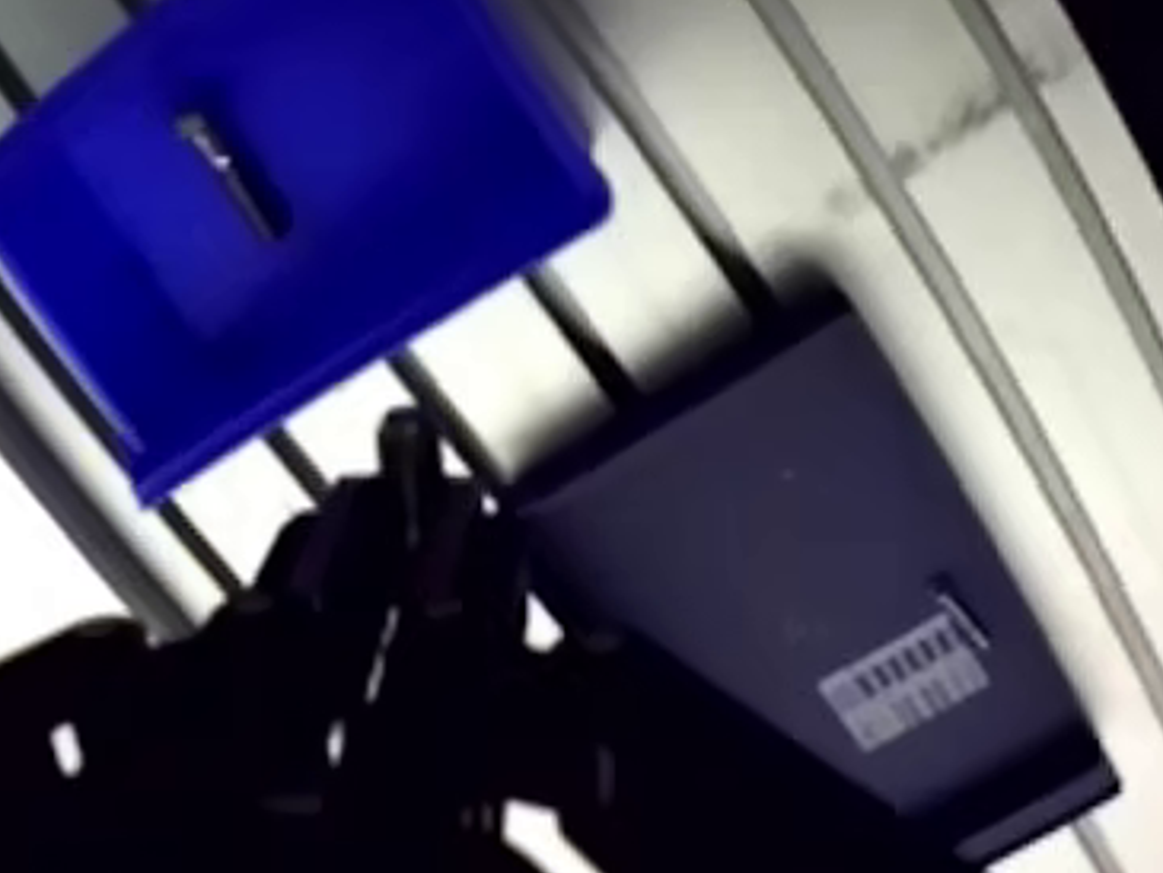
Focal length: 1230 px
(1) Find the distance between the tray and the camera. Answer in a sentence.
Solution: The camera is separated from the tray by 0.388 meters.
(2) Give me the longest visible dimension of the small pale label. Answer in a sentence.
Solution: The length of the small pale label is about 0.051 meters.
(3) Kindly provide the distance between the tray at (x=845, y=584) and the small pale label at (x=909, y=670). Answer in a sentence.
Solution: The tray and the small pale label sit about 0.043 meters from each other.
